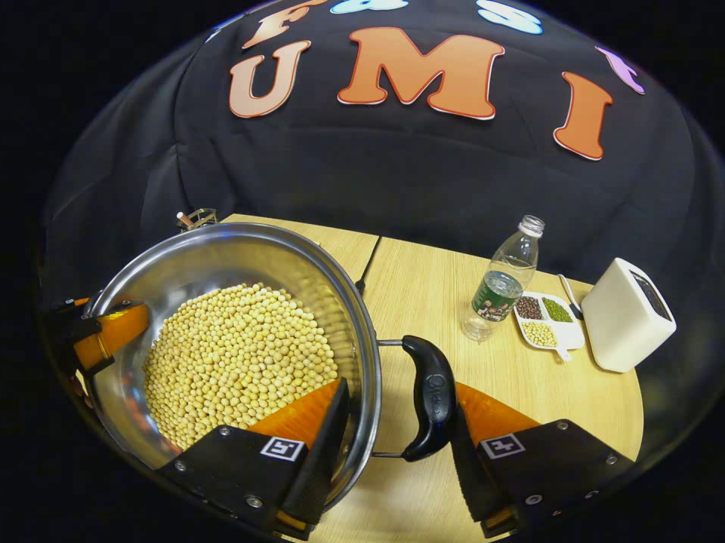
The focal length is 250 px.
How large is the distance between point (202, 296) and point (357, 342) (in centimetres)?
17.9

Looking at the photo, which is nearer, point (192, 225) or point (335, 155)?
point (192, 225)

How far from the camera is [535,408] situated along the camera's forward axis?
21.0 centimetres

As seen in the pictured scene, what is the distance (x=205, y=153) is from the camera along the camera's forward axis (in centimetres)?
53.8

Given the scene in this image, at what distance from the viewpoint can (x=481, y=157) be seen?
0.416 m

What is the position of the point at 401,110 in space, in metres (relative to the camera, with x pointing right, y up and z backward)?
(0.067, 0.373, -0.385)

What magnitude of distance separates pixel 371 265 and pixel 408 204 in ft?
0.667

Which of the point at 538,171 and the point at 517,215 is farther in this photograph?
the point at 517,215

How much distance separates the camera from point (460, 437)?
7.3 cm

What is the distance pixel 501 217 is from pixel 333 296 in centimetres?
51.7

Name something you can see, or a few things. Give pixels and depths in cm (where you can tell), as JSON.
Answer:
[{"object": "white box", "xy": [625, 313]}, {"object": "pot", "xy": [206, 257], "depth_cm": 19.2}, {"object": "water bottle", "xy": [504, 283]}]

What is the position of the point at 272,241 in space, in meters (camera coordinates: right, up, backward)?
(-0.072, 0.027, -0.182)

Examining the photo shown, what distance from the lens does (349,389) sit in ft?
0.420

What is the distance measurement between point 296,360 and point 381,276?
297 millimetres

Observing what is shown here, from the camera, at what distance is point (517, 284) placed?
9.73 inches

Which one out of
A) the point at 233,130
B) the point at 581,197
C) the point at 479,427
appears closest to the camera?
the point at 479,427

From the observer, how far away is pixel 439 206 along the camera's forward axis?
20.84 inches

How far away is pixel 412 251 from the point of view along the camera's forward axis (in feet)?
1.732
